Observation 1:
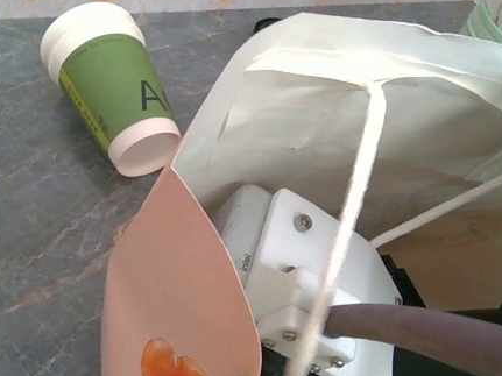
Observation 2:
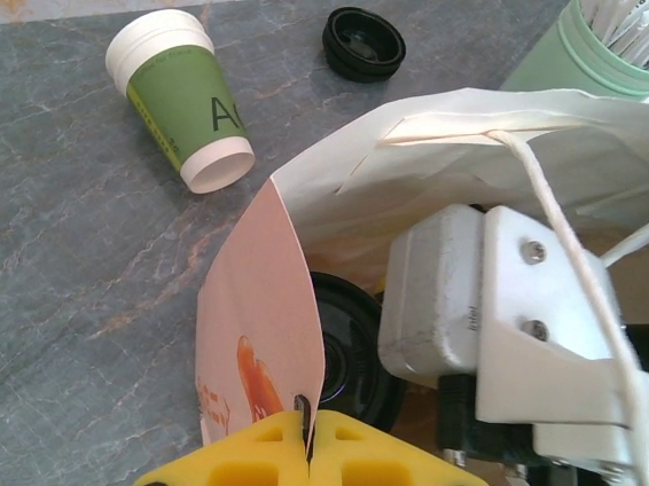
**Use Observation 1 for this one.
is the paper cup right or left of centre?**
left

